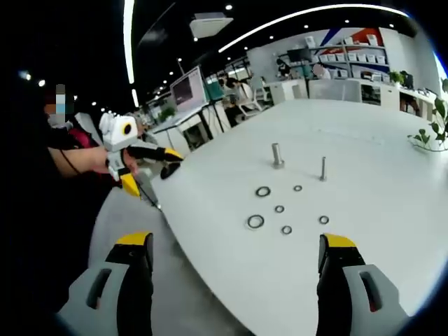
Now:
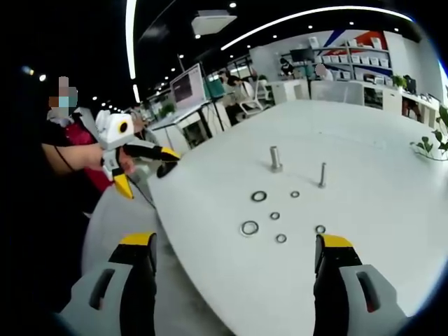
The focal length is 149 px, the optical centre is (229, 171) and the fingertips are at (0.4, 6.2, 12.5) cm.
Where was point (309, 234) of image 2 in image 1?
[313, 225]
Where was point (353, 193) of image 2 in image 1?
[354, 185]
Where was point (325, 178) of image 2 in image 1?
[326, 172]
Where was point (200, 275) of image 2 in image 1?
[209, 271]
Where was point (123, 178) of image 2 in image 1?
[130, 177]
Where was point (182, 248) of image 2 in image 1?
[188, 245]
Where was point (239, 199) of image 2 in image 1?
[242, 195]
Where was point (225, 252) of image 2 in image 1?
[232, 246]
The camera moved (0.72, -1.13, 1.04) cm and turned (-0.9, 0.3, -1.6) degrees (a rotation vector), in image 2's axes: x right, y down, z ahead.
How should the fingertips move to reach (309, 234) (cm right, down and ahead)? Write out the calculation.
In image 1: (313, 225)
Lens distortion: too large to triangulate
Estimated depth: about 20.4 cm
Right of the camera: about 13.3 cm
Down from the camera: about 10.4 cm
From the fingertips = (right, down, depth) - fingertips = (13.3, 10.4, 20.4) - (0.4, 6.2, 12.5) = (12.9, 4.2, 7.9) cm
Would closing now pinch that exact spot? no
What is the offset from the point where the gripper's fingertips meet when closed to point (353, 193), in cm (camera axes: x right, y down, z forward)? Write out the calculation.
In image 1: (354, 185)
Lens distortion: too large to triangulate
Estimated depth: about 22.3 cm
Right of the camera: about 25.5 cm
Down from the camera: about 4.6 cm
From the fingertips = (right, down, depth) - fingertips = (25.5, 4.6, 22.3) - (0.4, 6.2, 12.5) = (25.1, -1.6, 9.8) cm
Would closing now pinch that exact spot? no
